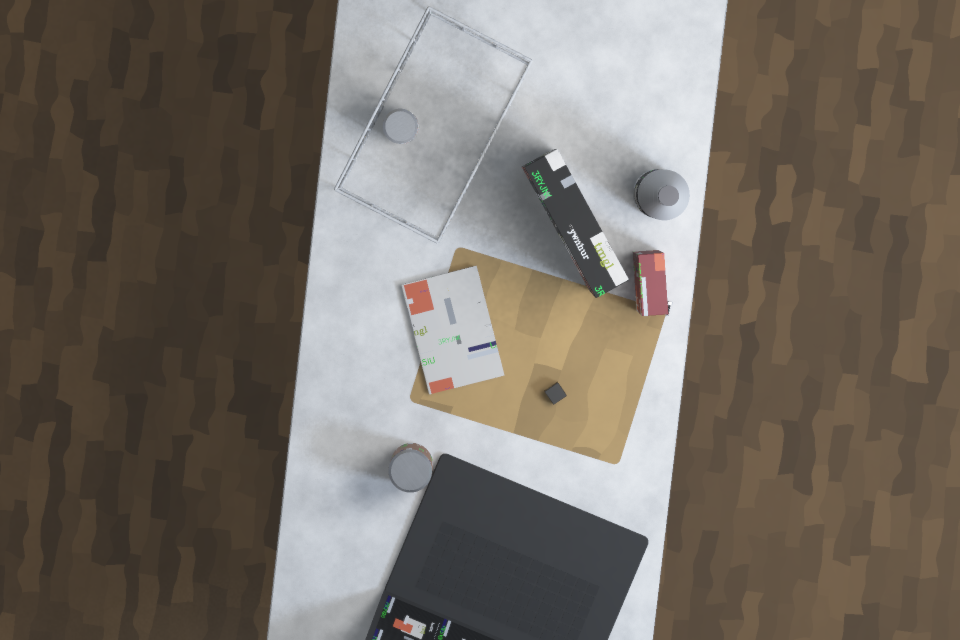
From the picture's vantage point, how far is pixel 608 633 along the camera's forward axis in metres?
5.090

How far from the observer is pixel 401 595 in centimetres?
508.7

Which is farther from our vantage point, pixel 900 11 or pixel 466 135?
pixel 900 11

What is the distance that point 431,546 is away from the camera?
5083mm

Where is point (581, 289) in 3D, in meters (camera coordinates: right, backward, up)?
(0.157, -5.075, 0.047)

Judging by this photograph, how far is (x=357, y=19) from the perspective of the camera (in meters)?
5.055

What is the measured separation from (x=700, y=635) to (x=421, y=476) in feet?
3.294

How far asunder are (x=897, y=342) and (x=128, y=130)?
1402 mm

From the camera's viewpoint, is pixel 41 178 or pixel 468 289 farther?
pixel 41 178

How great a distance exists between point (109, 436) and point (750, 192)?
1207 millimetres

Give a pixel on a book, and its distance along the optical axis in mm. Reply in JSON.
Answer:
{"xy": [452, 330], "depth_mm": 5066}

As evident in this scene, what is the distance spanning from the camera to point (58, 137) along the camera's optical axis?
5744 mm

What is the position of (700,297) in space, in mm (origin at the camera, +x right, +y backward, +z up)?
(388, -5760, 40)

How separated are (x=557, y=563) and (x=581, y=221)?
60.2 cm

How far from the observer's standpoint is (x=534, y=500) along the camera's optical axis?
508.0 cm

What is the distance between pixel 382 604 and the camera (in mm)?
5054

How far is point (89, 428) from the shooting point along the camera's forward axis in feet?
18.930

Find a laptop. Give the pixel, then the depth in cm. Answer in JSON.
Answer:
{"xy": [504, 565], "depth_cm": 508.5}
